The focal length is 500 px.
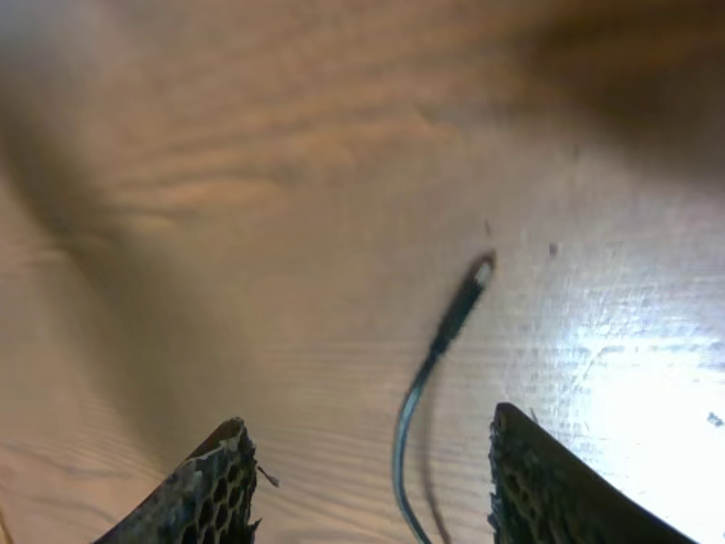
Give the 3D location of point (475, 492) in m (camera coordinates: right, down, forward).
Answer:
(0.047, 0.092, 0.206)

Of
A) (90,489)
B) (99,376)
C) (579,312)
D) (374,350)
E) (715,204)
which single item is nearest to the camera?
(715,204)

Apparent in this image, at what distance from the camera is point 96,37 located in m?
0.28

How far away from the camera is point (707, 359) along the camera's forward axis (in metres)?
0.15

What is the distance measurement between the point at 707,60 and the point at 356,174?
118mm

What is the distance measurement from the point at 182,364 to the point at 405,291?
176 mm

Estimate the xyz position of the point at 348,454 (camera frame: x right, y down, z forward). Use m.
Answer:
(-0.007, 0.090, 0.243)

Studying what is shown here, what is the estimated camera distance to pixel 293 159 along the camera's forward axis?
0.713 ft

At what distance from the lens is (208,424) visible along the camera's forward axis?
310mm

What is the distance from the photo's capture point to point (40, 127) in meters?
0.34

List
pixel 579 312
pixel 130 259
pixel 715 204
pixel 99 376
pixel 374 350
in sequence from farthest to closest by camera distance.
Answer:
pixel 99 376 → pixel 130 259 → pixel 374 350 → pixel 579 312 → pixel 715 204

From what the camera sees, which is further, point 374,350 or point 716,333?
point 374,350

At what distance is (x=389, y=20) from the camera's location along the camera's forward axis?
17.6cm

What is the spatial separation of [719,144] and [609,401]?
0.09 metres

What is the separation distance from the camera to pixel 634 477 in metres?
0.17

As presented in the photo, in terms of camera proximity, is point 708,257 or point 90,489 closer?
point 708,257

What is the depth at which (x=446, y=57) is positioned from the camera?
16.8cm

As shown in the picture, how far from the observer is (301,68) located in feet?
0.67

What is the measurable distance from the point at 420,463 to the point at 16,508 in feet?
2.11

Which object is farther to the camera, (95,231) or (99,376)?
(99,376)

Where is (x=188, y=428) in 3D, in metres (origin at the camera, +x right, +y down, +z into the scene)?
(-0.115, 0.103, 0.324)

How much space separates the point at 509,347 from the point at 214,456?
130mm

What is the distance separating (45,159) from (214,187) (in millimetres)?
184
